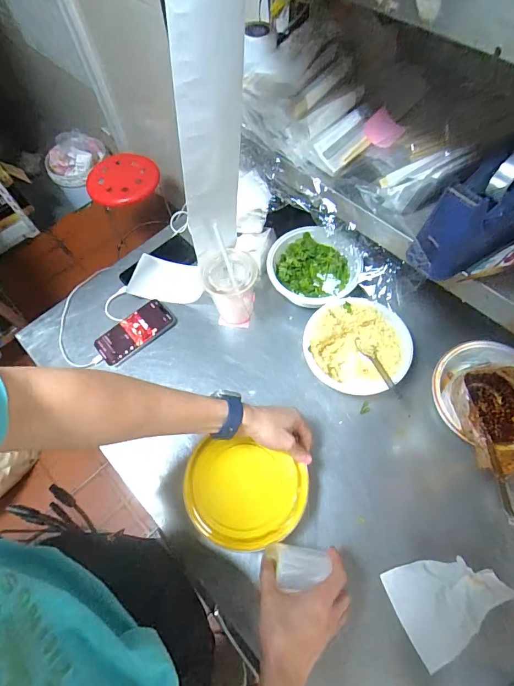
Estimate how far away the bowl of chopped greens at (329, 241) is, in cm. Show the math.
Edge pixels: (266, 267), (363, 267)
Real size across the line of sight ≈ 18.5 cm
Size in the image = 363 - 266 = 97 px
Focal length ≈ 380 px
Distance = focal length · real size / size in the image = 380 · 18.5 / 97 = 72.5 cm
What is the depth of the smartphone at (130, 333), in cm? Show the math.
Edge pixels: (100, 355), (168, 309)
Real size across the line of sight ≈ 15.5 cm
Size in the image = √((168 - 100)² + (355 - 309)²) = 82 px
Distance = focal length · real size / size in the image = 380 · 15.5 / 82 = 71.8 cm
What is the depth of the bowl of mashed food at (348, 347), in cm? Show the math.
Edge pixels: (302, 346), (414, 347)
Real size across the line of sight ≈ 18.9 cm
Size in the image = √((414 - 302)² + (347 - 346)²) = 112 px
Distance = focal length · real size / size in the image = 380 · 18.9 / 112 = 64.1 cm
